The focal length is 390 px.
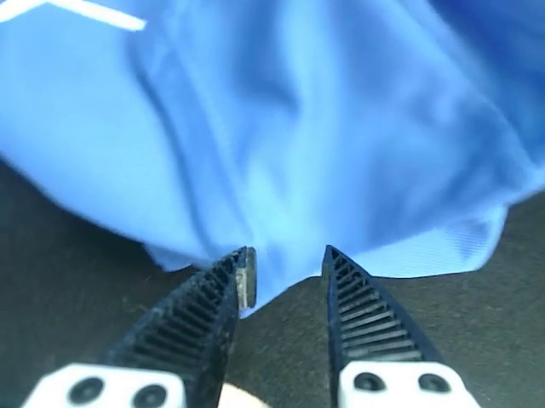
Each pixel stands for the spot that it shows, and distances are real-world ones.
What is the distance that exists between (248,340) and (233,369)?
21 mm

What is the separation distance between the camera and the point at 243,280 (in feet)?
0.396

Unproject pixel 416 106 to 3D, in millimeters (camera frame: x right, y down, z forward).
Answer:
(59, -37, 155)

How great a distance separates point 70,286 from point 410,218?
0.157 m

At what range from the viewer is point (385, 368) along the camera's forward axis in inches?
3.04

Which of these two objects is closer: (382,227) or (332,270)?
(332,270)

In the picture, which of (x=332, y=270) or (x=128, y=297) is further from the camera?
(x=128, y=297)

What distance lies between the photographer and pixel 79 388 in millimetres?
73

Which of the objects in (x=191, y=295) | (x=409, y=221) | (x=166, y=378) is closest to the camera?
(x=166, y=378)

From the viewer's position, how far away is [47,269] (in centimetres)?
18.0

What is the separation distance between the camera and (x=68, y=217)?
17.2 cm

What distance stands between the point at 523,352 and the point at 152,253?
18.5cm

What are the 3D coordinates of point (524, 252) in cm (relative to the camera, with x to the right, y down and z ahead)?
(11.4, 2.4, 17.2)

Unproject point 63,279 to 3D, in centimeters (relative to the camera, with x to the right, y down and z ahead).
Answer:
(-9.6, 3.8, 18.2)

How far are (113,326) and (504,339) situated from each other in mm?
190

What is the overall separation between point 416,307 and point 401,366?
116mm

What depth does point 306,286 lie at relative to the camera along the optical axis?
183 mm

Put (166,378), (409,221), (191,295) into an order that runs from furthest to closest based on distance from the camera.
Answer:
(409,221)
(191,295)
(166,378)

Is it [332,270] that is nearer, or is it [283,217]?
[332,270]

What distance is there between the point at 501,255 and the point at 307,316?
0.092 m

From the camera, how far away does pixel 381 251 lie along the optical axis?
0.163 metres

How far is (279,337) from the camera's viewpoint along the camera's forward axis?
192mm

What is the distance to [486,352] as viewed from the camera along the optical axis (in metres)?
0.190
